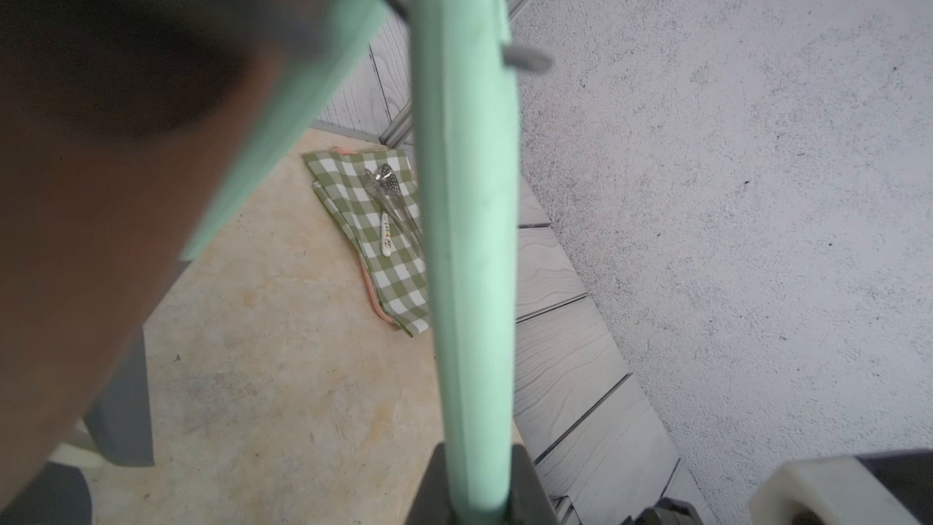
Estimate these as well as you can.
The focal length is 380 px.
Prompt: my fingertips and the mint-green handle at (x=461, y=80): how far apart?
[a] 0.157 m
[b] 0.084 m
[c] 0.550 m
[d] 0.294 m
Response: b

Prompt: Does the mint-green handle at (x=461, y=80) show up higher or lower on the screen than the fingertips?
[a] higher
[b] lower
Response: a

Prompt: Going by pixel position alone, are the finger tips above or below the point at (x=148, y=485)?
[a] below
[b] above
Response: b

